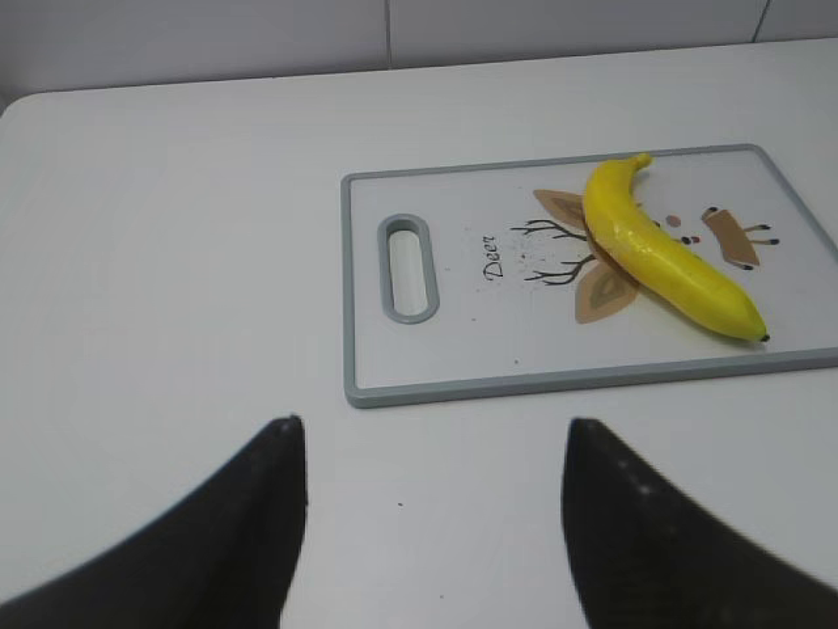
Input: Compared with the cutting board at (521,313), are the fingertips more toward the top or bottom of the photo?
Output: The fingertips are nearer the bottom of the photo than the cutting board at (521,313).
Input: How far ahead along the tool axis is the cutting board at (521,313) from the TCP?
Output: 12.4in more.
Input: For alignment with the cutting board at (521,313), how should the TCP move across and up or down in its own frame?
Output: The gripper should go 2.5in to the right and 3.8in down.
